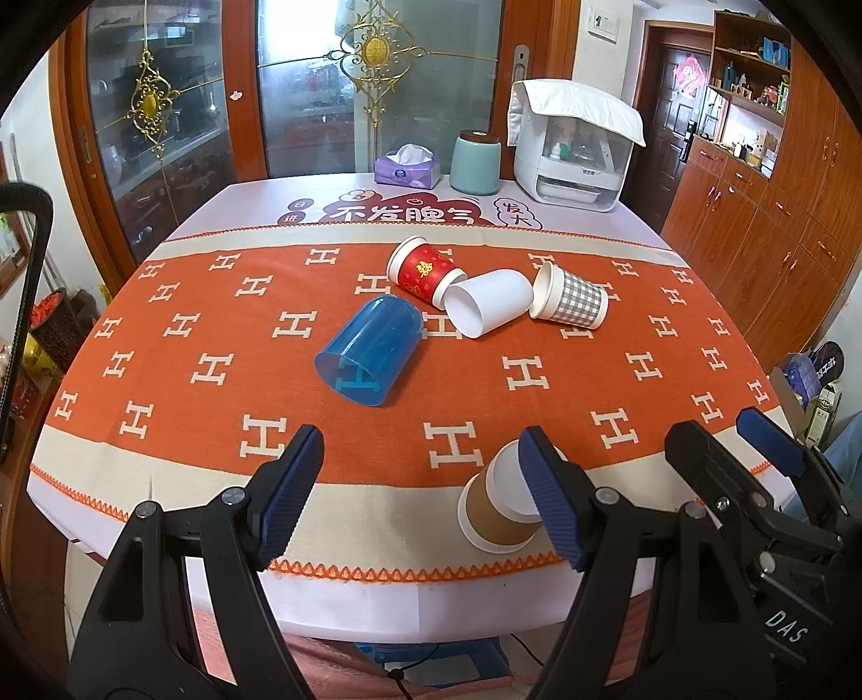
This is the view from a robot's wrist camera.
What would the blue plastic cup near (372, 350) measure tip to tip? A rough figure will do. It measures roughly 11 centimetres.
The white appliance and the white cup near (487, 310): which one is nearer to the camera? The white cup is in front.
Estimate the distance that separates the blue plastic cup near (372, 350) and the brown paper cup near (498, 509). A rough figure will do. 17 centimetres
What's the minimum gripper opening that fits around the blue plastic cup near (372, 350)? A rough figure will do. Somewhere near 7 centimetres.
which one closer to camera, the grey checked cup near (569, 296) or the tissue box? The grey checked cup, it seems.
